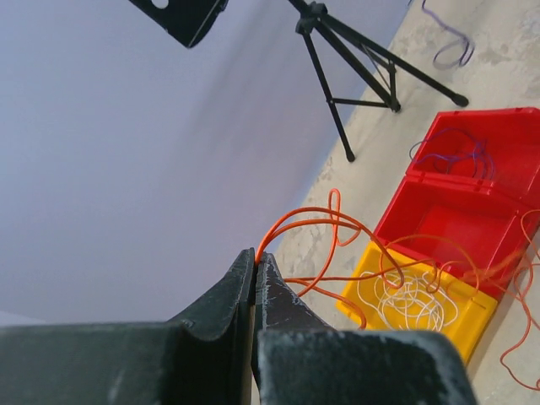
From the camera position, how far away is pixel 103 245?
0.706 metres

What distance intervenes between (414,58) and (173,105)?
0.571 meters

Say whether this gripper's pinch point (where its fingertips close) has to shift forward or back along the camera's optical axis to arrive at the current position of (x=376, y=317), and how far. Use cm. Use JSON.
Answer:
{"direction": "forward", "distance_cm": 35.6}

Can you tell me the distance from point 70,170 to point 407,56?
80.5 cm

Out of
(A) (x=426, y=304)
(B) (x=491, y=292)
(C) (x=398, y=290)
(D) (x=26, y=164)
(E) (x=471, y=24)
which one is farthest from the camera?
(E) (x=471, y=24)

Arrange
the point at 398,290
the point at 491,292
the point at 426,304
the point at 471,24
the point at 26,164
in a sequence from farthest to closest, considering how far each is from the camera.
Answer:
the point at 471,24
the point at 26,164
the point at 398,290
the point at 426,304
the point at 491,292

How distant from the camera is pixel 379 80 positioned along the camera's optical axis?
845mm

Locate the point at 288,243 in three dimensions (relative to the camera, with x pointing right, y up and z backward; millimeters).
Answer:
(34, -95, -820)

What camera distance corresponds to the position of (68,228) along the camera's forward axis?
2.203 feet

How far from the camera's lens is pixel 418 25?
2.697 ft

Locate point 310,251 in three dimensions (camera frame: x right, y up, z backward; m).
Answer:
(0.080, -0.104, -0.745)

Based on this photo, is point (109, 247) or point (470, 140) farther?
point (109, 247)

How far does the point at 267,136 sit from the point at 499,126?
0.498 m

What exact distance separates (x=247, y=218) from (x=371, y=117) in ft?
1.294

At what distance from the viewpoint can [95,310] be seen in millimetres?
723

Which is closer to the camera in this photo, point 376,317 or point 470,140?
point 376,317

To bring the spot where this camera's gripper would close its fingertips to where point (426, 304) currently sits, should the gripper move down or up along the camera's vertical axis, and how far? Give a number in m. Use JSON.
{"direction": "down", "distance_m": 0.121}

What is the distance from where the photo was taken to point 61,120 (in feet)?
2.076

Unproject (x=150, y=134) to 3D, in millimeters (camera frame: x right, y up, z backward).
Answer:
(-270, 152, -707)

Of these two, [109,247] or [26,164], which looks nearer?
[26,164]

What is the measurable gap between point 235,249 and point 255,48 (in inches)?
19.28

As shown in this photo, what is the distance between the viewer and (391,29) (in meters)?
0.923

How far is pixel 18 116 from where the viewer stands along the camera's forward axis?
0.603 meters

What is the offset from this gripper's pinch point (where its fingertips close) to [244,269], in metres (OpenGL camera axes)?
(-0.003, 0.002, 0.033)

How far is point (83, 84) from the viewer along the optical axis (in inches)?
25.11

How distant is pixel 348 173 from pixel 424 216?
251 millimetres

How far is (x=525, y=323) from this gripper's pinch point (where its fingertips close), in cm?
40.5
